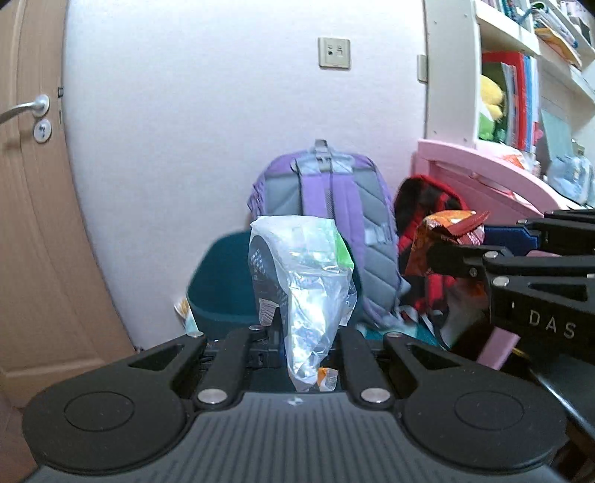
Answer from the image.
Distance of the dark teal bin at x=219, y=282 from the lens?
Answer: 45.1 cm.
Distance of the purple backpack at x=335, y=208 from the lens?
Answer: 61.1 cm.
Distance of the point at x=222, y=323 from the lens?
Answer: 28.8 cm.
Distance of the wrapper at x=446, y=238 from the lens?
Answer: 14.3 cm.
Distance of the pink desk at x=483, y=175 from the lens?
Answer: 47.7 cm.
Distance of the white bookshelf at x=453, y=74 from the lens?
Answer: 51.9 cm.
